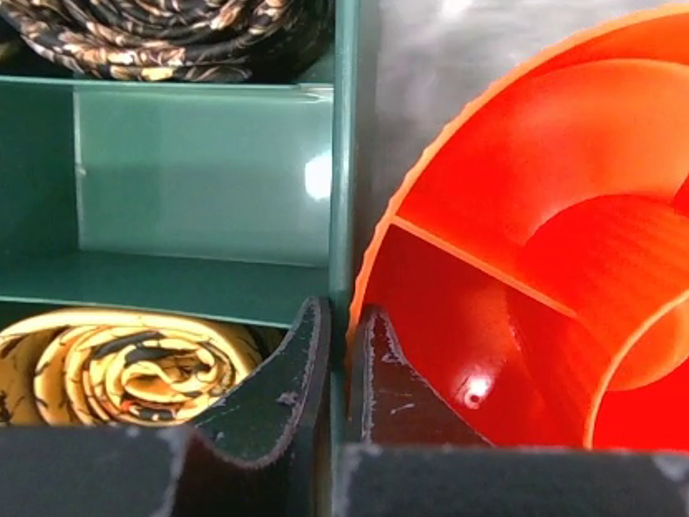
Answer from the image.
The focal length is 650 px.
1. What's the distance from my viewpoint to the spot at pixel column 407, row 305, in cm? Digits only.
16.8
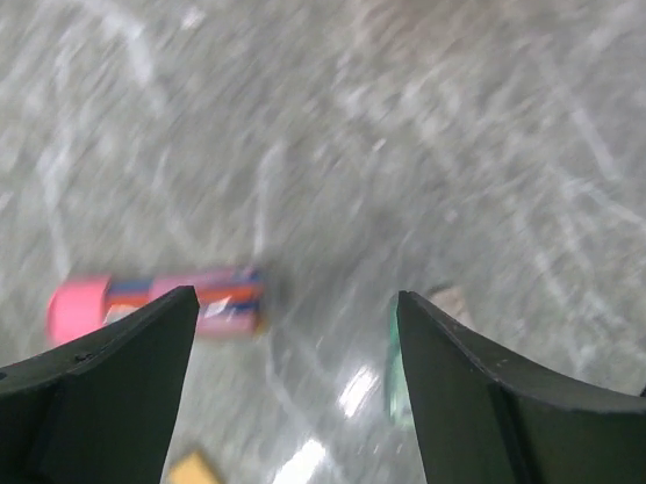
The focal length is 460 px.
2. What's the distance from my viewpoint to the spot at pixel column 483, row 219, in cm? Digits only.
32.3
